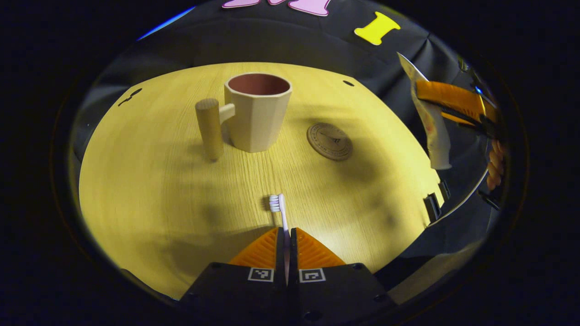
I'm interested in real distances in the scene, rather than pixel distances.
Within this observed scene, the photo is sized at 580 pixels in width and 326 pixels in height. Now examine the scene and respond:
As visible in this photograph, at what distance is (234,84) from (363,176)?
25.6 centimetres

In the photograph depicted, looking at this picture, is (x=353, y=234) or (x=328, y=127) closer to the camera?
(x=353, y=234)

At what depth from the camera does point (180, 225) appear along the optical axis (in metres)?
0.12

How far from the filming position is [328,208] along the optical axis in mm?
188

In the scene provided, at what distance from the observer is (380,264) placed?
14.5 centimetres

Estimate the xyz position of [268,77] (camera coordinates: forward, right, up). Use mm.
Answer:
(157, -27, 124)

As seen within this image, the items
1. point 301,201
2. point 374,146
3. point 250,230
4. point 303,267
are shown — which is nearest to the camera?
point 303,267

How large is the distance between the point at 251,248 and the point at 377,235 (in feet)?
0.65

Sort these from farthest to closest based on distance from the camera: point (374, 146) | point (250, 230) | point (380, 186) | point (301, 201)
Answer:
point (374, 146), point (380, 186), point (301, 201), point (250, 230)

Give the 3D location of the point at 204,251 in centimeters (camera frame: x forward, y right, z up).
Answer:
(11.6, -9.8, -11.5)

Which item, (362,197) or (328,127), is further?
(328,127)

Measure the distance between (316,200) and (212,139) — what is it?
0.512 feet

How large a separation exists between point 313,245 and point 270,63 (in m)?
0.61

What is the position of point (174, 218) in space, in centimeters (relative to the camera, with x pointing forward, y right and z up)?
(12.7, -14.3, -7.6)

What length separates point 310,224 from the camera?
16.9 centimetres

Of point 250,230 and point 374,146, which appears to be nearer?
point 250,230

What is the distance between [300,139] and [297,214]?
0.14m

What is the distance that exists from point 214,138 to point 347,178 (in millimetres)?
204

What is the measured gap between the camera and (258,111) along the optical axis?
0.14m

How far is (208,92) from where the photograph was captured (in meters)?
0.27

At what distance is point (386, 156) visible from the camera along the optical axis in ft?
0.94

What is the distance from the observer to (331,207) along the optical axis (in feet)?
0.62

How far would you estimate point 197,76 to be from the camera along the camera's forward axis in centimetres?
29.9
